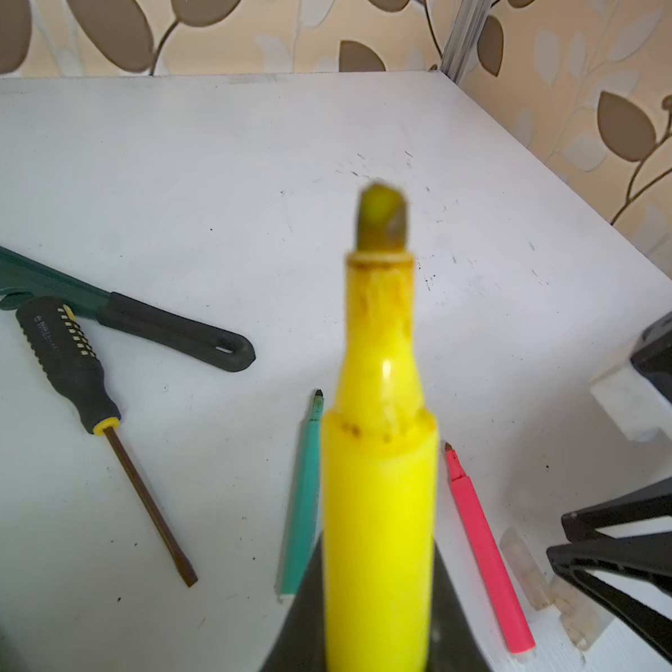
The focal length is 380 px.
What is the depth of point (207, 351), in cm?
25.8
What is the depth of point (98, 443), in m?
0.22
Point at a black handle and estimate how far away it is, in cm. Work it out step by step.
Location: (222, 348)
Edges: (104, 305), (253, 360)
Size in pixels = √((253 − 104)² + (360 − 305)²) = 159 px
True size ≈ 10.5 cm
Distance from the camera = focal length × true size / size in pixels = 380 × 10.5 / 159 = 25.1 cm
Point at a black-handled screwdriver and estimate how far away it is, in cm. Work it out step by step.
Location: (69, 360)
Edges: (34, 298), (193, 584)
Size in pixels = √((193 − 34)² + (584 − 298)²) = 327 px
True size ≈ 18.7 cm
Distance from the camera = focal length × true size / size in pixels = 380 × 18.7 / 327 = 21.7 cm
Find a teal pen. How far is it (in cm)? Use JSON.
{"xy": [308, 470], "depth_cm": 23.4}
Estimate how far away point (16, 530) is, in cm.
19.3
